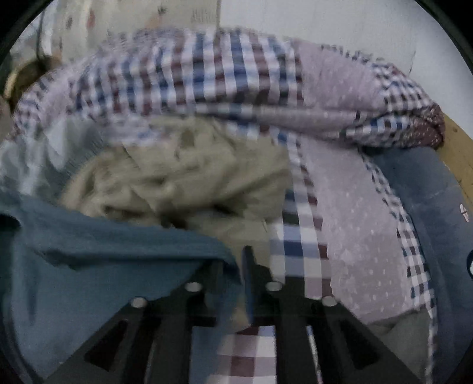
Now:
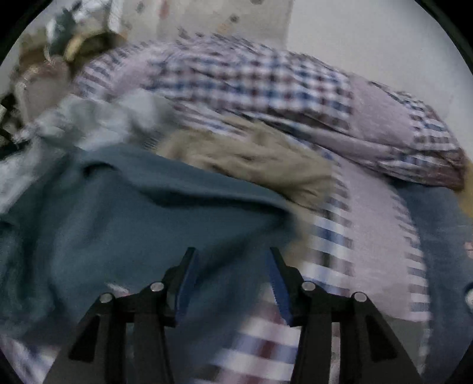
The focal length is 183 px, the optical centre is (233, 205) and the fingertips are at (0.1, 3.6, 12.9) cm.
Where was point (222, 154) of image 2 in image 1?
[126, 183]
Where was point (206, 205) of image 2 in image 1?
[105, 262]
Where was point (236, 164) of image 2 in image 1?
[140, 195]
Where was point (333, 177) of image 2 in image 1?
[292, 163]
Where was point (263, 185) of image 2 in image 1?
[185, 212]
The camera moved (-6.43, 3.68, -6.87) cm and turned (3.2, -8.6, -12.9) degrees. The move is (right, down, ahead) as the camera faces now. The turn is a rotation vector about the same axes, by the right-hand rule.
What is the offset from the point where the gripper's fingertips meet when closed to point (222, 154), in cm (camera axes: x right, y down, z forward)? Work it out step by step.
Match in image 1: (126, 183)
Lens distortion: too large to triangulate
Depth by eye ≈ 27.5 cm
Right of the camera ≈ -1.7 cm
Down from the camera ≈ -8.0 cm
From the fingertips = (right, down, depth) - fingertips = (-1.7, -8.0, 27.5) - (0.1, 3.6, 12.9) = (-1.8, -11.6, 14.6) cm
Between the fingers? no
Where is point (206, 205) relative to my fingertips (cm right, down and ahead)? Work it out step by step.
Match in image 1: (105, 262)
Lens distortion: too large to triangulate
Depth by eye ≈ 19.8 cm
Right of the camera = (x - centre x) * depth / focal length = (206 - 233) * 19.8 / 183 = -2.9 cm
Down from the camera = (y - centre y) * depth / focal length = (205 - 205) * 19.8 / 183 = 0.0 cm
From the fingertips = (right, down, depth) - fingertips = (-2.9, 0.0, 19.8) - (0.1, 3.6, 12.9) = (-3.0, -3.6, 6.9) cm
Between the fingers? no
